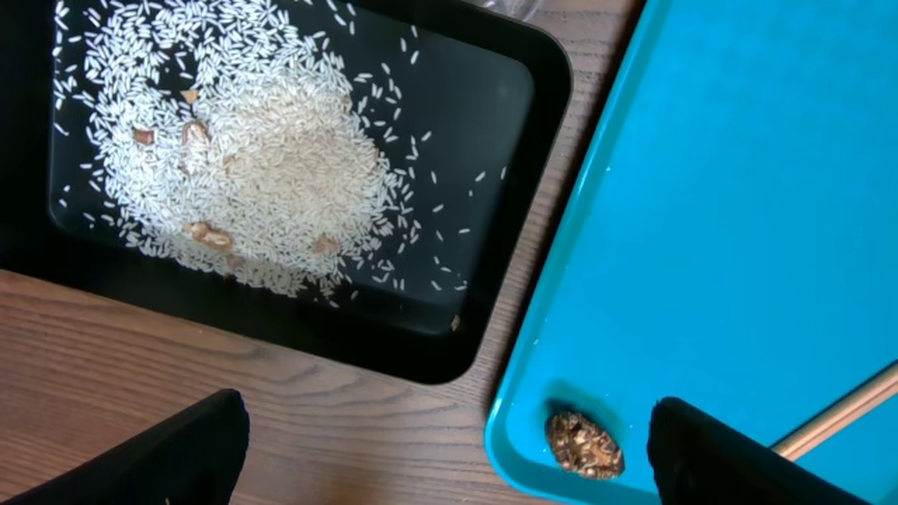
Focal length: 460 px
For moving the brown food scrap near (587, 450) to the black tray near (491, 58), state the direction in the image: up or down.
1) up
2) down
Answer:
1) up
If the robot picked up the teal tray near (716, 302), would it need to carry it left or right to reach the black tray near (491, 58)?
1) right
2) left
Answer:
2) left
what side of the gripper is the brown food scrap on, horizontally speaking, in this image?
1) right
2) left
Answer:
1) right
